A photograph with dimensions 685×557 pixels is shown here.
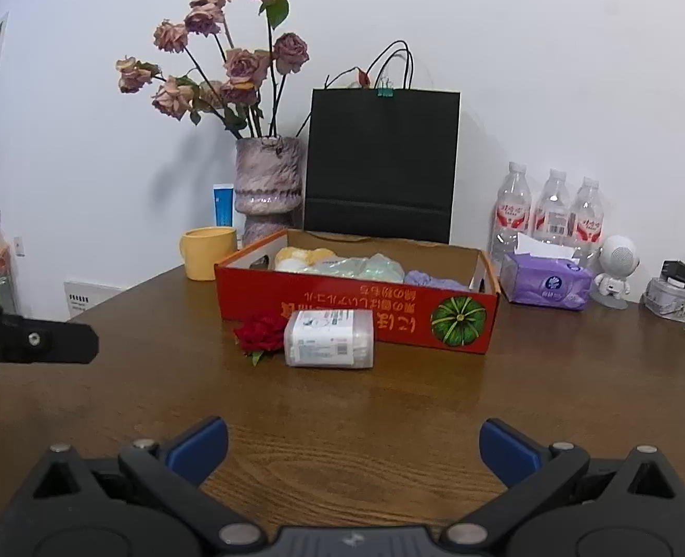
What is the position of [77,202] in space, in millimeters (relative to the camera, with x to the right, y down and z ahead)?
(-852, -277, 1023)

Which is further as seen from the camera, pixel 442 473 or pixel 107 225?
pixel 107 225

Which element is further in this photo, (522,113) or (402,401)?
(522,113)

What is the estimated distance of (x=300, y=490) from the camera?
21.7 centimetres

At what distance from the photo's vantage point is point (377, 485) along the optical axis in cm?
22.3

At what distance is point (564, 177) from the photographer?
60.0 cm

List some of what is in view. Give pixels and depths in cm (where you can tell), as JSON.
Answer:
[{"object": "red cardboard box", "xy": [355, 301], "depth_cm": 41.4}, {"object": "clear plastic box", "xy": [330, 339]}, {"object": "wooden counter", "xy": [407, 422], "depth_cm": 28.7}]

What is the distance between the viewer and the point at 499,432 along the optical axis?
111 millimetres

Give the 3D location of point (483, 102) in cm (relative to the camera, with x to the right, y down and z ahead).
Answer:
(25.7, -33.8, 64.1)

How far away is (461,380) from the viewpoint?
13.74 inches

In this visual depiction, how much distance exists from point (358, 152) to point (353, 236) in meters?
0.143

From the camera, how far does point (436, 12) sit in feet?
2.006

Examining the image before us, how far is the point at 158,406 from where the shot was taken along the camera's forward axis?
29.1 cm

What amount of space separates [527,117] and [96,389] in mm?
776

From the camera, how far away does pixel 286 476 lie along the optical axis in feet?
0.749

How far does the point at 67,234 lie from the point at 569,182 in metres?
1.437

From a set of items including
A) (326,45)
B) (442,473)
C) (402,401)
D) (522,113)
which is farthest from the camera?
(326,45)

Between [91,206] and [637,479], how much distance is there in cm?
130.0
